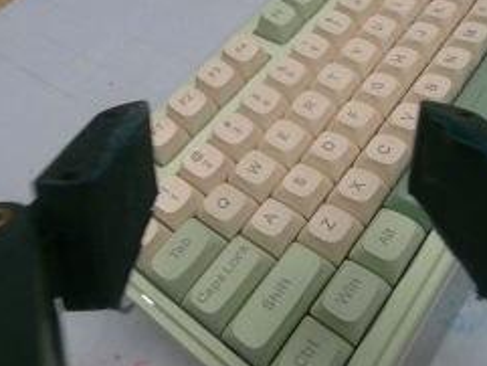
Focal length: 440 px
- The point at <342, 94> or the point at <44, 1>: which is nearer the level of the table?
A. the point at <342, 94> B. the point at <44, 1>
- B
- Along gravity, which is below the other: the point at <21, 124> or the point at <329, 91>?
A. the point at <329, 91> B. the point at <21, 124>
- B
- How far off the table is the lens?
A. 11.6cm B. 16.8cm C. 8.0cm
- B
